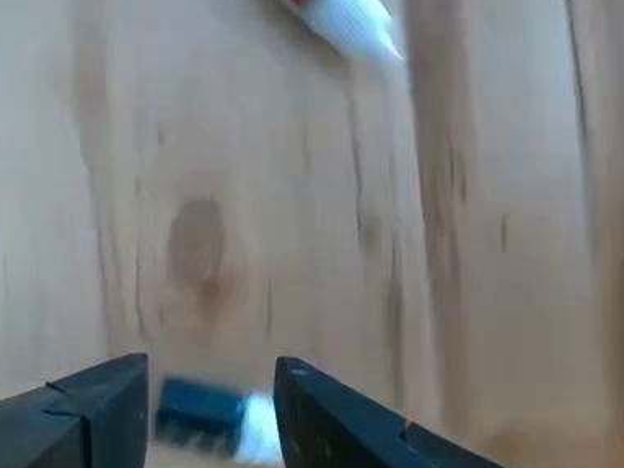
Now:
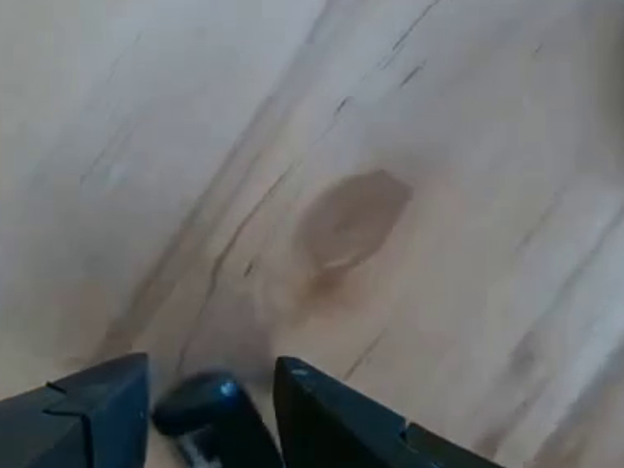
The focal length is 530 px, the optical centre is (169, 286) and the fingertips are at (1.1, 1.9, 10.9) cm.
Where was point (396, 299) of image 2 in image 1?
[261, 267]
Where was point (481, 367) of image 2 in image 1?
[347, 258]
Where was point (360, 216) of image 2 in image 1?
[199, 234]
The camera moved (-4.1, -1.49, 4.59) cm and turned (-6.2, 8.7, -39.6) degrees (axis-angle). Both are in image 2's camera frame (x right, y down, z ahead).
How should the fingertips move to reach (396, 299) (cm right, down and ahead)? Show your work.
Same point in image 1: (261, 267)
Lens distortion: small
With the camera's turn undone = (261, 267) rotated by (6.2, -8.7, 39.6) degrees = (196, 250)
Parallax in x = 196 − 396 = -200 px
Pixels from centre = 196 − 169 = 27 px
Depth = (focal length × move right − pixels from centre × move ahead) ÷ parallax = (530 × (-4.1) − 27 × 4.59) ÷ (-200) = (-2173 − 123.93) ÷ (-200) = -2296.93 ÷ (-200) = 11.5 cm
Right of the camera = (x − centre x) × depth ÷ focal length = (396 − 169) × 11.5 ÷ 530 = 4.9 cm
Down from the camera = (y − centre y) × depth ÷ focal length = (299 − 286) × 11.5 ÷ 530 = 0.3 cm
Offset = (right, down, depth) − fingertips = (4.9, 0.3, 11.5) − (1.1, 1.9, 10.9) = (3.8, -1.6, 0.6) cm
Between the fingers? maybe
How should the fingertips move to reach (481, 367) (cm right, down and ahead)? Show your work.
Same point in image 1: (347, 258)
Lens distortion: small
With the camera's turn undone = (347, 258) rotated by (6.2, -8.7, 39.6) degrees = (264, 296)
Parallax in x = 264 − 481 = -217 px
Pixels from centre = 264 − 169 = 95 px
Depth = (focal length × move right − pixels from centre × move ahead) ÷ parallax = (530 × (-4.1) − 95 × 4.59) ÷ (-217) = (-2173 − 436.05) ÷ (-217) = -2609.05 ÷ (-217) = 12.0 cm
Right of the camera = (x − centre x) × depth ÷ focal length = (481 − 169) × 12.0 ÷ 530 = 7.1 cm
Down from the camera = (y − centre y) × depth ÷ focal length = (367 − 286) × 12.0 ÷ 530 = 1.8 cm
Offset = (right, down, depth) − fingertips = (7.1, 1.8, 12.0) − (1.1, 1.9, 10.9) = (6.0, -0.1, 1.1) cm
Between the fingers? no
